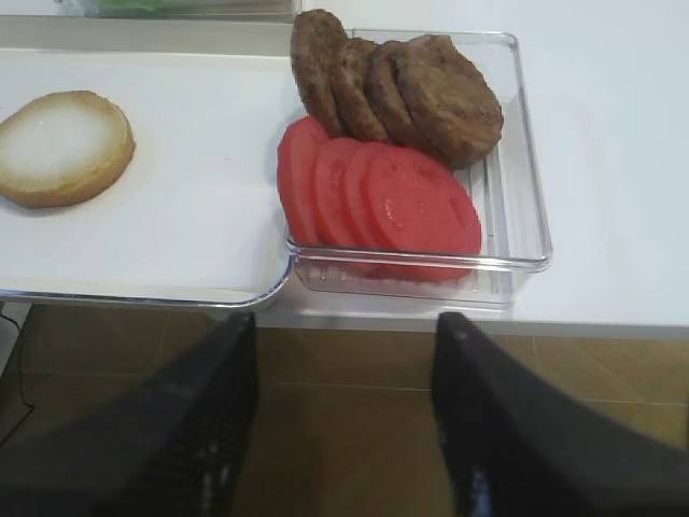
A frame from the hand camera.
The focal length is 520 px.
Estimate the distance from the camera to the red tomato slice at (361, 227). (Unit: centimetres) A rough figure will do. 27 cm.
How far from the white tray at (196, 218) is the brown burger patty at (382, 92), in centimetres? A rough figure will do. 14 cm.
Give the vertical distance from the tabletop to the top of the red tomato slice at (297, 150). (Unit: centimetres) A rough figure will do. 6 cm.
